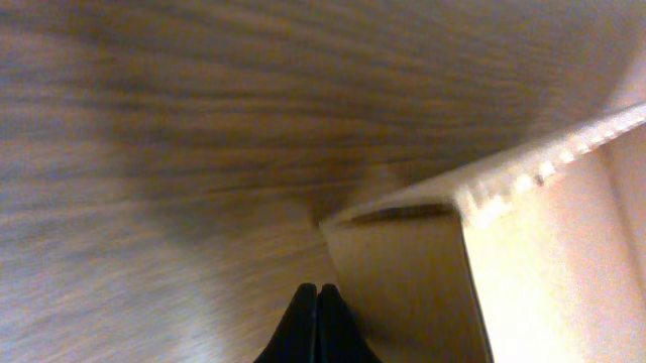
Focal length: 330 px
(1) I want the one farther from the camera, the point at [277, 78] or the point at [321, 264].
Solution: point at [321, 264]
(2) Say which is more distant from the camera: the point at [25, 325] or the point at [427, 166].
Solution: point at [427, 166]
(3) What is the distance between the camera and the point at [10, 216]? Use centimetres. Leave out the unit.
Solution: 6.1
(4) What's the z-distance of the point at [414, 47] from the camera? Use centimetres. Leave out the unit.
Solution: 10.4
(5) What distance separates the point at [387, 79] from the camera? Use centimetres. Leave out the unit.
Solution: 10.3
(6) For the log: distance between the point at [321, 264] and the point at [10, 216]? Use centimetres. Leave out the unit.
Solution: 9.2
